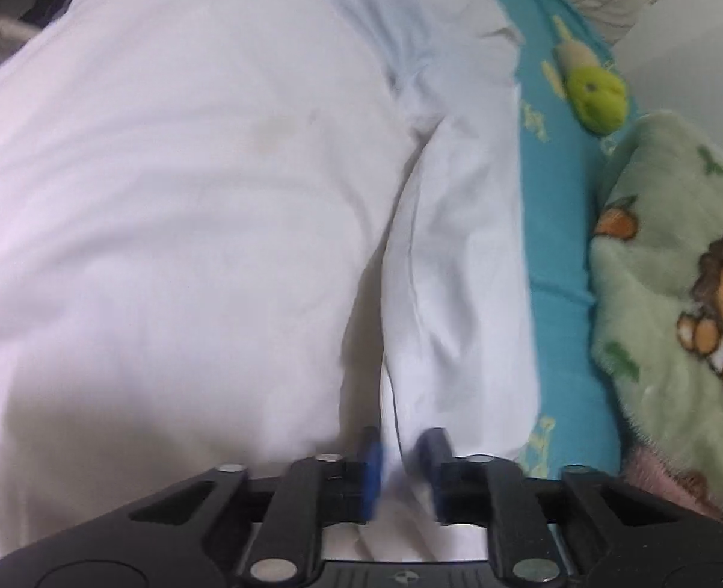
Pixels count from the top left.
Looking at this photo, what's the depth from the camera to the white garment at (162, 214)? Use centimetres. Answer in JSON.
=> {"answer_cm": 16.2}
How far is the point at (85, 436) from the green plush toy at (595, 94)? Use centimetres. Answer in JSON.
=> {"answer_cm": 71.6}
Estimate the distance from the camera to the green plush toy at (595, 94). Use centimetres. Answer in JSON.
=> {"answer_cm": 56.5}
